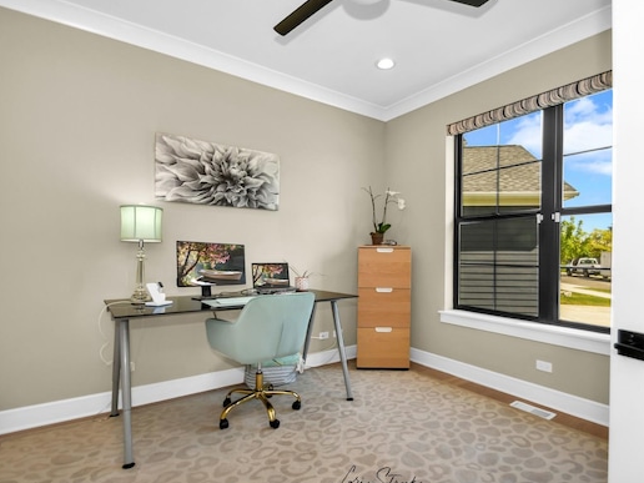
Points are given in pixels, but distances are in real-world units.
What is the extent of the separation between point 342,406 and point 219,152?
7.48 feet

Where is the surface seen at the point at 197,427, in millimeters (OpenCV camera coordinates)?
(-814, 1232, 2590)

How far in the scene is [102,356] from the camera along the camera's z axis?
2845mm

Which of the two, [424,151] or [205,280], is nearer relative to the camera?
[205,280]

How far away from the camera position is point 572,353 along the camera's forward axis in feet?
8.63

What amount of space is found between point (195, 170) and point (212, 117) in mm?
501

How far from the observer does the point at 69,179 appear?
2.75 meters

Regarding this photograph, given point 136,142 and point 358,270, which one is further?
point 358,270

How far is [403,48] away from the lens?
3.04 meters

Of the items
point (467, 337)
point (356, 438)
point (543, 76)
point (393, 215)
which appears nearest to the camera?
point (356, 438)

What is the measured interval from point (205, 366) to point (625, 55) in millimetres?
3300

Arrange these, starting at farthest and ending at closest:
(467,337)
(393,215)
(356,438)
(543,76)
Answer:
(393,215), (467,337), (543,76), (356,438)

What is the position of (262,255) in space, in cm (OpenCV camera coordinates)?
(-53, 13, 354)

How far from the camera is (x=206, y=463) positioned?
2.16 m

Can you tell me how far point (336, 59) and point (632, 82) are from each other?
2.57 m

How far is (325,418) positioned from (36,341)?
1.98 m

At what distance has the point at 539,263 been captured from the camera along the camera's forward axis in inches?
117

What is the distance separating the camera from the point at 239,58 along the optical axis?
3.32m

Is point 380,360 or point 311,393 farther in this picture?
point 380,360

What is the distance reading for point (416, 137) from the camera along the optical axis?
399cm

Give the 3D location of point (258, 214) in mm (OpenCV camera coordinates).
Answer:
(-566, -252, 3518)

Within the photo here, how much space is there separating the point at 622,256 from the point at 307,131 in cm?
315

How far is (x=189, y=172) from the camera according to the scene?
3.15 m
